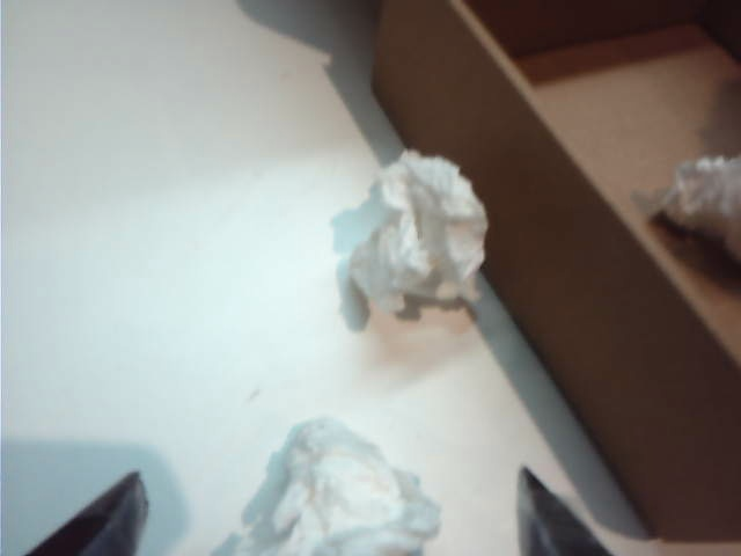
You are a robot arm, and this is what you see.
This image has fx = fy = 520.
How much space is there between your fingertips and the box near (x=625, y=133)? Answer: 20.0cm
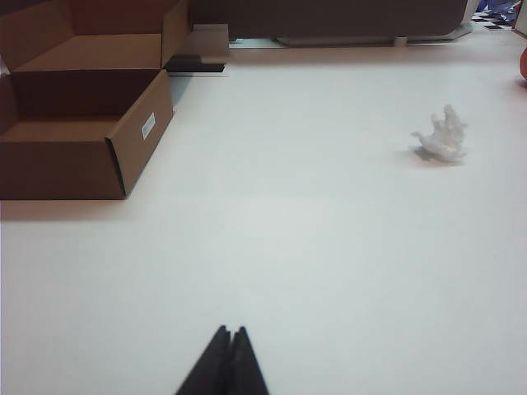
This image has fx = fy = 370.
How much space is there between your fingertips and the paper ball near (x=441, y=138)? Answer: 36.2cm
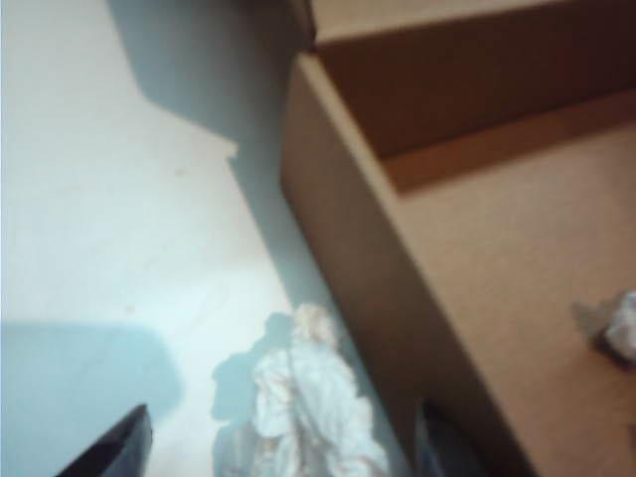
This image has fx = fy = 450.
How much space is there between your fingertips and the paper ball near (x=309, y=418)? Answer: 0.8cm
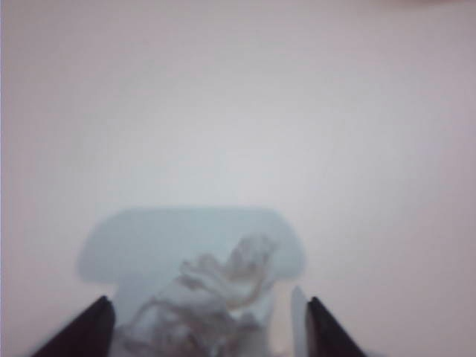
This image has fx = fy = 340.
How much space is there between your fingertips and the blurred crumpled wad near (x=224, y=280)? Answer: 2.8cm
